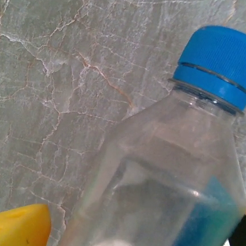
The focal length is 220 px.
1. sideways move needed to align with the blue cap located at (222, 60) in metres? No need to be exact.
0.03 m right
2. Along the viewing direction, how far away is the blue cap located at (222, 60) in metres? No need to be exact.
Approx. 0.07 m
